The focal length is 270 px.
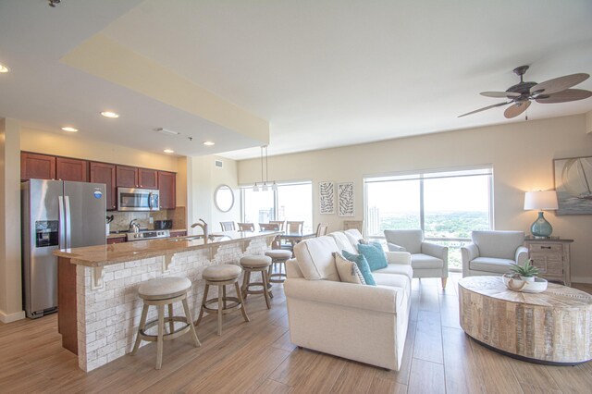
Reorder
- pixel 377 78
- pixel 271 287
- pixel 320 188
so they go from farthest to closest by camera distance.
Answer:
1. pixel 320 188
2. pixel 271 287
3. pixel 377 78

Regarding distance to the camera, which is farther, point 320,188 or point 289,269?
point 320,188

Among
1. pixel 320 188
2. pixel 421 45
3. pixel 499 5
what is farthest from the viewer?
pixel 320 188

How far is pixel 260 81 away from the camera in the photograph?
303 centimetres

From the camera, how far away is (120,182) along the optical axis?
15.8 feet

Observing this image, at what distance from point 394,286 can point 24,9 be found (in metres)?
3.38

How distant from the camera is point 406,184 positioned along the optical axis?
5.80 m

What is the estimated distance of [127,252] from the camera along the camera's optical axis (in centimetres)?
236

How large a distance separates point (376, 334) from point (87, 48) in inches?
128

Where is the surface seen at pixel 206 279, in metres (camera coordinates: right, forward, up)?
(-0.96, 2.90, -0.89)

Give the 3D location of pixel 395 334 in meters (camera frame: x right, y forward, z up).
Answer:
(0.75, 2.04, -1.04)

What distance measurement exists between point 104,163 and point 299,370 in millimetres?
4572

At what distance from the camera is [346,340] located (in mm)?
2230

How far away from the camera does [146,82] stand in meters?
2.57

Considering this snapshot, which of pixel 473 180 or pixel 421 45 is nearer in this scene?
pixel 421 45

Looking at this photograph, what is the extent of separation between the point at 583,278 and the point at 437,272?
2642 millimetres

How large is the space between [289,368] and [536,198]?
463 cm

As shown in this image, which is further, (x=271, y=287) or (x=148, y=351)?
(x=271, y=287)

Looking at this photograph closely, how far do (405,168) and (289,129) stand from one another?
263cm

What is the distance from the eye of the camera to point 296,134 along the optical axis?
207 inches

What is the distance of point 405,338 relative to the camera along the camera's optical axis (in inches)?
101

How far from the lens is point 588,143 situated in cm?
437

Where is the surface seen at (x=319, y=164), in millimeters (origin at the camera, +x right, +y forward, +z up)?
(588, 6695, 819)
